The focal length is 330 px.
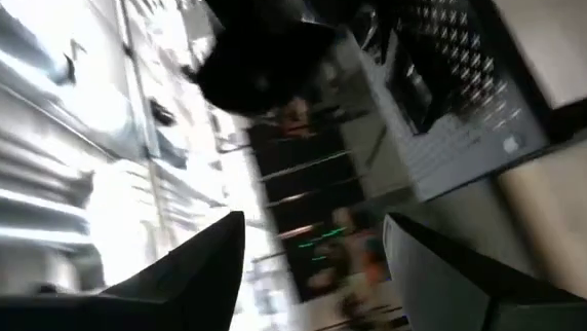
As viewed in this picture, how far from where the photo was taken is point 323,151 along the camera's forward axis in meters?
4.500

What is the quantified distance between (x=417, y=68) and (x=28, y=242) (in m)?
2.577

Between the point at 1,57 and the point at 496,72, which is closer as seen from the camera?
the point at 496,72

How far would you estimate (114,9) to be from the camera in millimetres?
3363

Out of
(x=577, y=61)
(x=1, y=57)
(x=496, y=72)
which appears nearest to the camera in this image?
(x=496, y=72)

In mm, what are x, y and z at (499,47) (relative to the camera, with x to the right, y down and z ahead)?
(111, -63, 180)

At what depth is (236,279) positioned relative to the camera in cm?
9.3

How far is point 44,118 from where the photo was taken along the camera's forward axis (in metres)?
2.406

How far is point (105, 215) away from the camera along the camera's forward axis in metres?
2.664

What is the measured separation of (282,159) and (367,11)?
4185 mm

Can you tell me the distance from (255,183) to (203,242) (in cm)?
427.6

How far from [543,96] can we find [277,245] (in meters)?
4.000

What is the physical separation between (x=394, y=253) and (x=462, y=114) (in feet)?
0.572

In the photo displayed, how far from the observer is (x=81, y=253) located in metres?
2.361

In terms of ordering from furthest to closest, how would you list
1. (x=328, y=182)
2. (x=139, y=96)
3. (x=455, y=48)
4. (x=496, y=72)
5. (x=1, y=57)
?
(x=328, y=182) → (x=139, y=96) → (x=1, y=57) → (x=455, y=48) → (x=496, y=72)

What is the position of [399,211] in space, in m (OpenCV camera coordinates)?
(0.985, 0.426, 3.086)

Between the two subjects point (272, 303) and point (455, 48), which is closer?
point (455, 48)

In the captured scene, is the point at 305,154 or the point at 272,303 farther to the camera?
the point at 305,154

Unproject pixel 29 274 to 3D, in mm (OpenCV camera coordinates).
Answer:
(-1616, 669, 1975)

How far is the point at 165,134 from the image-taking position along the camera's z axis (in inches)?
144.78

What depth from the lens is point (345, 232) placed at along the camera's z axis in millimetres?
2982

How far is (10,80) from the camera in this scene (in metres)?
2.221

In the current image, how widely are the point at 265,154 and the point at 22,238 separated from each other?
2.846 m
